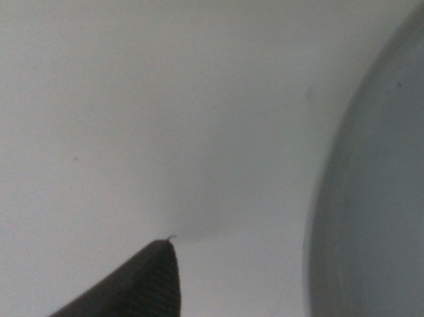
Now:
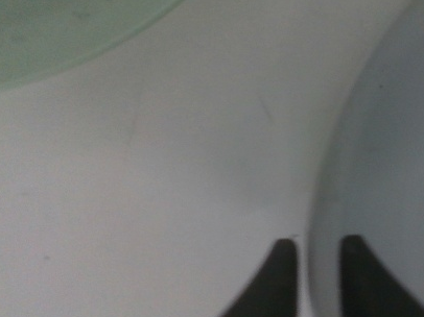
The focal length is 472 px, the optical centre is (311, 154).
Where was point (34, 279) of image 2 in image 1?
out of view
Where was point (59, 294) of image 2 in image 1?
out of view
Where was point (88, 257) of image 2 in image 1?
out of view
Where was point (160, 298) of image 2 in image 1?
out of view
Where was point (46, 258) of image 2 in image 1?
out of view
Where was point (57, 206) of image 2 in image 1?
out of view
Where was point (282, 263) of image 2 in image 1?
on the gripper
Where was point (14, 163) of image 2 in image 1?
out of view
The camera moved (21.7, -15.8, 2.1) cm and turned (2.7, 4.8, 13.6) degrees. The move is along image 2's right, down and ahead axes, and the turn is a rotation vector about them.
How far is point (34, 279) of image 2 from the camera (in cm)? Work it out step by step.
Match in image 1: out of view, so can't triangulate
Depth by eye ≈ 13.0 cm
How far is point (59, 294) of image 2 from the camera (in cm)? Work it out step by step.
Match in image 1: out of view, so can't triangulate
Depth by eye ≈ 13.2 cm
